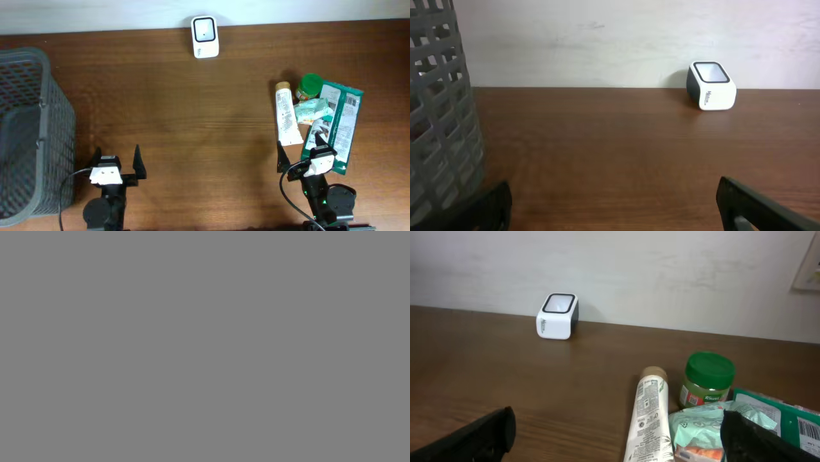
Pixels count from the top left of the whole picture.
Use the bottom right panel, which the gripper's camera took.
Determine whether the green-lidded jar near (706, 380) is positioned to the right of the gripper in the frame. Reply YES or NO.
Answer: YES.
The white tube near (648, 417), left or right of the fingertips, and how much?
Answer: 45 millimeters right.
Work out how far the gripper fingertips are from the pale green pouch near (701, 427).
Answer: 178 millimeters.
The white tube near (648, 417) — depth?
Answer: 271 millimeters.
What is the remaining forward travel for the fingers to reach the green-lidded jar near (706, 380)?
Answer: 169 millimeters.
